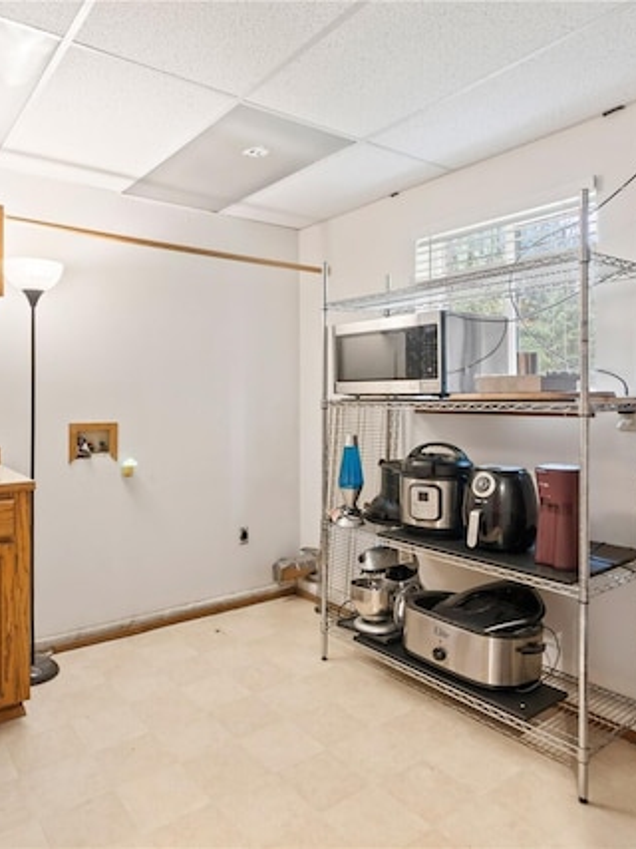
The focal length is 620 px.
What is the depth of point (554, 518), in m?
2.064
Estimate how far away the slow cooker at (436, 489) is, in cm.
249.8
